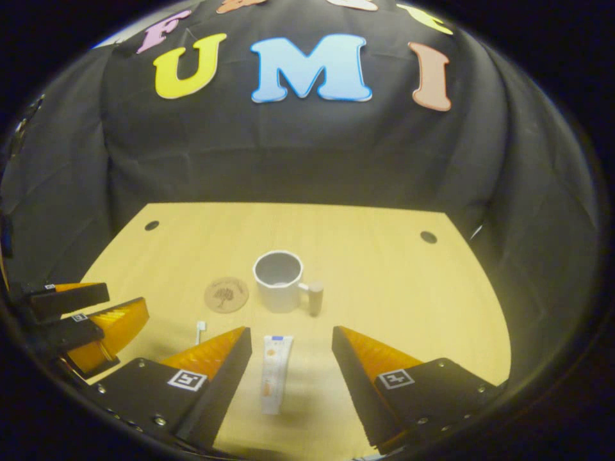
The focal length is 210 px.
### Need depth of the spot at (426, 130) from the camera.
19.3 in

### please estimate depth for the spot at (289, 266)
13.0 in

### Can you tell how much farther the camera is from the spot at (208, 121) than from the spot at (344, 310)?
8.0 in

